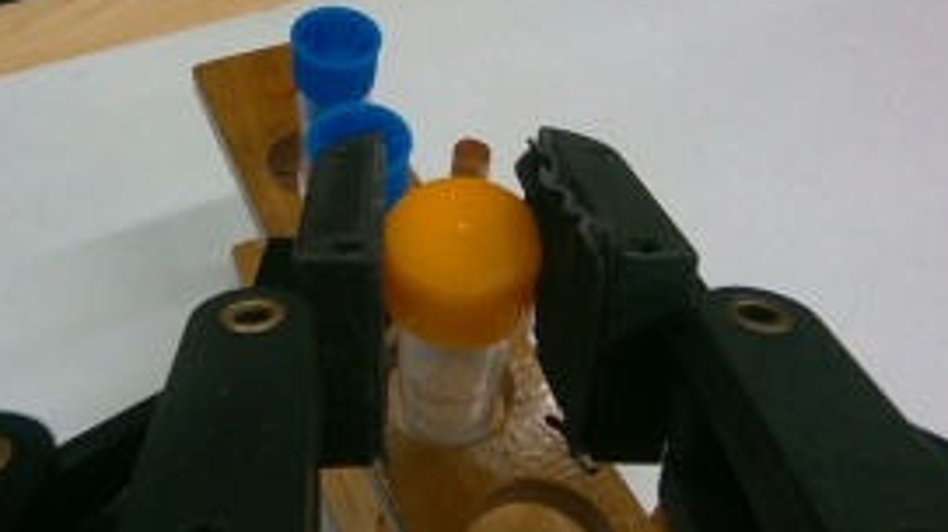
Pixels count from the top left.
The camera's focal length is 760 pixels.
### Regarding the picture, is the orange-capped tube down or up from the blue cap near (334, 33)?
down

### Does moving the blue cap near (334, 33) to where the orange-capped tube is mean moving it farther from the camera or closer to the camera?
closer

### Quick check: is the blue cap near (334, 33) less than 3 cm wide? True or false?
True.

